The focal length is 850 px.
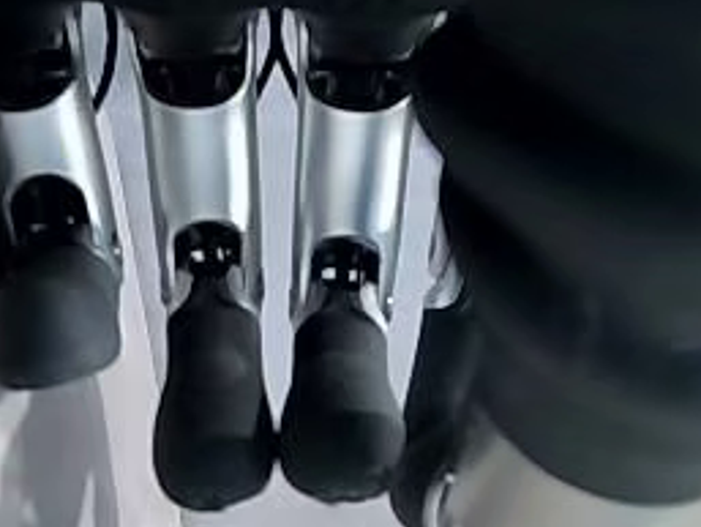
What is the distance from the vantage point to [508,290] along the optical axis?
0.075m

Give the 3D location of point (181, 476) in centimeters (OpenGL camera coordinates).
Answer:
(-2.4, -3.0, -11.6)

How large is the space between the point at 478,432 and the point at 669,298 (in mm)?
37

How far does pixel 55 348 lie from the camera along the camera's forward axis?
11.2cm

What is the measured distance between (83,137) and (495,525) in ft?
0.256

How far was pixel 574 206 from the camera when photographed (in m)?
0.065

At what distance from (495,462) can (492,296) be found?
3.0 centimetres

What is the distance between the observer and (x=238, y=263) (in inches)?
5.80

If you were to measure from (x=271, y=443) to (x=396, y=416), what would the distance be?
19 mm

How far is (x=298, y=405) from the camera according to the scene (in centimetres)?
12.6

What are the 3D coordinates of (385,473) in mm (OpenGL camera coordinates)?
(5, -30, -120)

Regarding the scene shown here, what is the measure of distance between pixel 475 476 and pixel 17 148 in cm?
7.4

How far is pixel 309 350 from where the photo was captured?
0.134 meters

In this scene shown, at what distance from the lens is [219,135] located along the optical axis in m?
0.131

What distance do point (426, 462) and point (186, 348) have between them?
0.042 metres

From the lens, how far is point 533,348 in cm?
7.6

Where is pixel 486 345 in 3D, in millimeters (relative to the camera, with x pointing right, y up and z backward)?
(13, -8, -82)

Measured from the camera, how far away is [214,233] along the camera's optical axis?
5.68 inches
